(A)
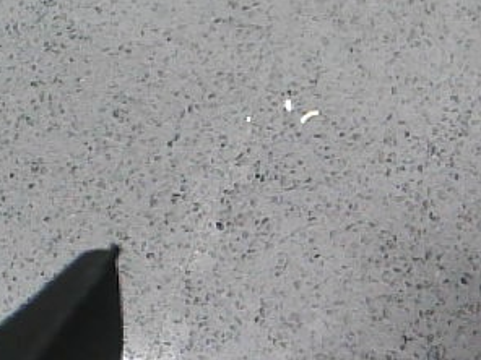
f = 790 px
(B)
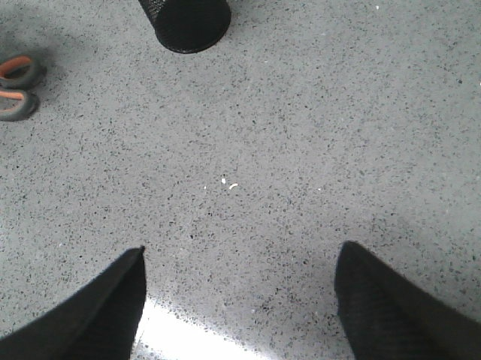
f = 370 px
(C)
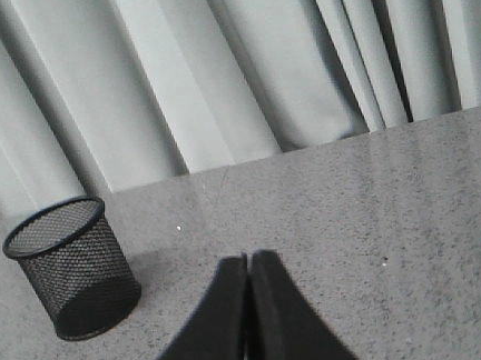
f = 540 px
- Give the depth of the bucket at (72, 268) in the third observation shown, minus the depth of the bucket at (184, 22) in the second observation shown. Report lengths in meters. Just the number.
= 0.090
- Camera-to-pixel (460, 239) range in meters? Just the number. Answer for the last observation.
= 0.435
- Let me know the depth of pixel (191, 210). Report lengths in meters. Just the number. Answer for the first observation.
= 0.327
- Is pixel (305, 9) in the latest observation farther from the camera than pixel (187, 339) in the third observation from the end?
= yes
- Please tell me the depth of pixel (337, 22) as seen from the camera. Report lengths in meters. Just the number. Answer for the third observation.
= 0.615
